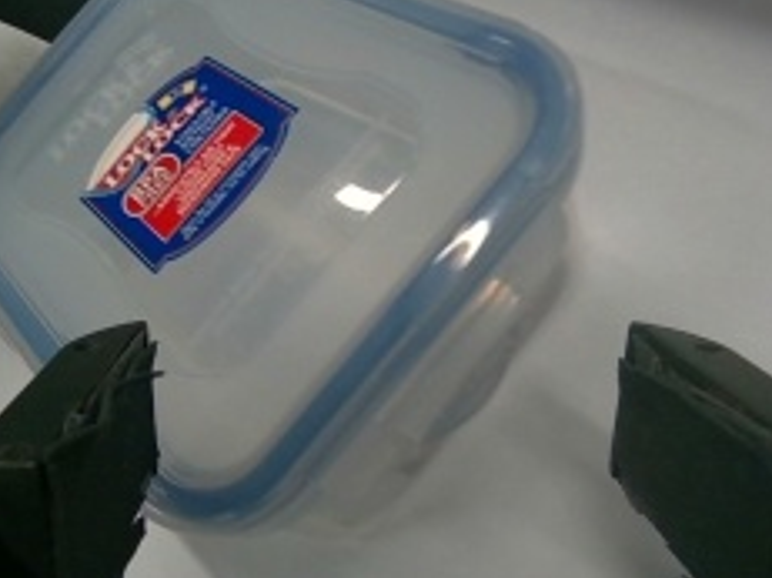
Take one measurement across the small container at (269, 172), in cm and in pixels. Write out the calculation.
Physical span: about 12.2 cm
Edge pixels: (58, 44), (490, 392)
Span in the image = sqrt((490 - 58)^2 + (392 - 44)^2) = 555 px
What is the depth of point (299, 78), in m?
0.126
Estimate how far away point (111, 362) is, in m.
0.082
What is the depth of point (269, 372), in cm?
10.7
